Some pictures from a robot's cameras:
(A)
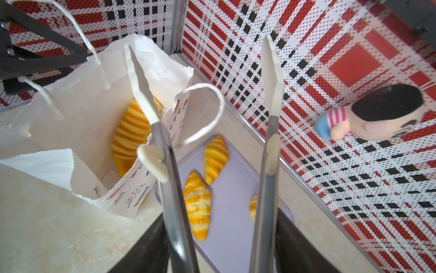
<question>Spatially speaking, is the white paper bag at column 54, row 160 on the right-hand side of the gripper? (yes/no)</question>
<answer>no</answer>
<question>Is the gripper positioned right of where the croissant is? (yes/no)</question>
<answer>yes</answer>
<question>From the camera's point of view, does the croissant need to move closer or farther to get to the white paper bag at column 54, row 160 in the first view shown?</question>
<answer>closer</answer>
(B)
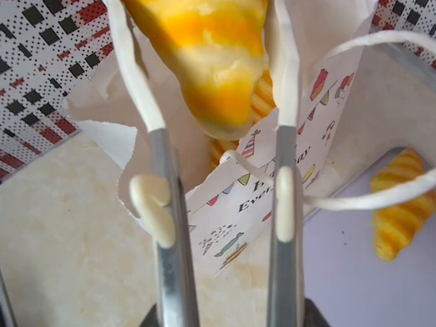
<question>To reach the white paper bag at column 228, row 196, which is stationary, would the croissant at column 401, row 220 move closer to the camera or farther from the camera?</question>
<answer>closer</answer>
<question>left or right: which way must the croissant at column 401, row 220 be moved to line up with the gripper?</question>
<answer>left</answer>
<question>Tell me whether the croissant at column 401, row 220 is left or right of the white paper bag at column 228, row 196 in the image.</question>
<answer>right</answer>
